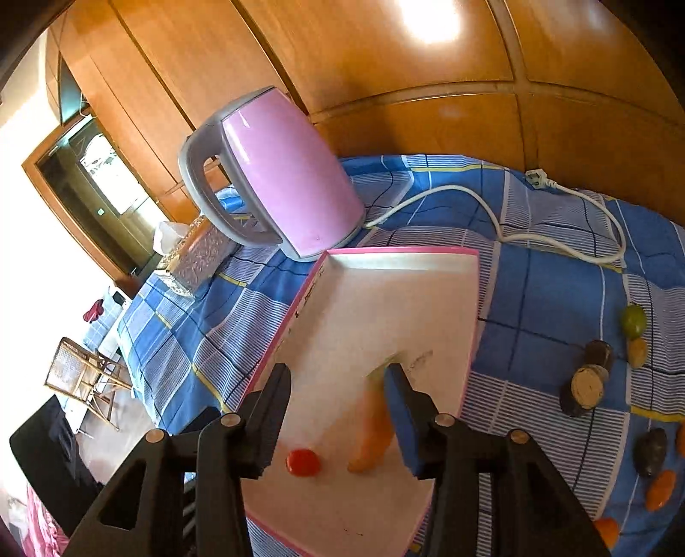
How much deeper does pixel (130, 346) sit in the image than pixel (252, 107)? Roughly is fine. approximately 293 millimetres
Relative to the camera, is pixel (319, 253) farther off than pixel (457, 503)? yep
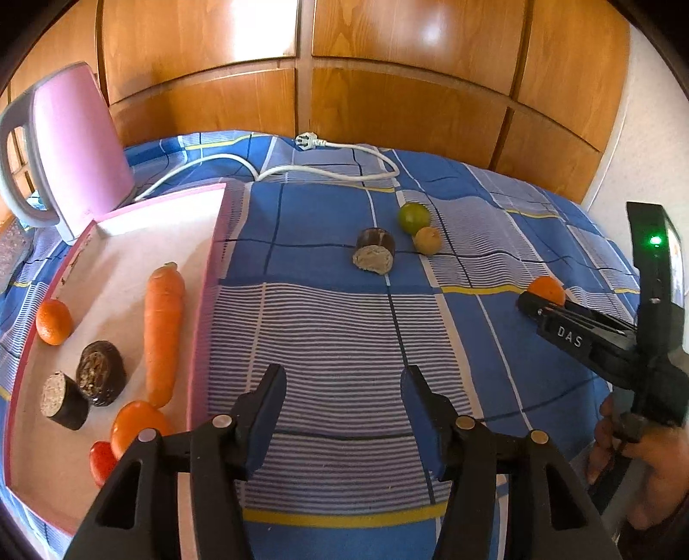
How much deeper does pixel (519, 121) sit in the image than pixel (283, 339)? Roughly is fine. approximately 180 millimetres
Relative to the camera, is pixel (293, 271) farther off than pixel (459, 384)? yep
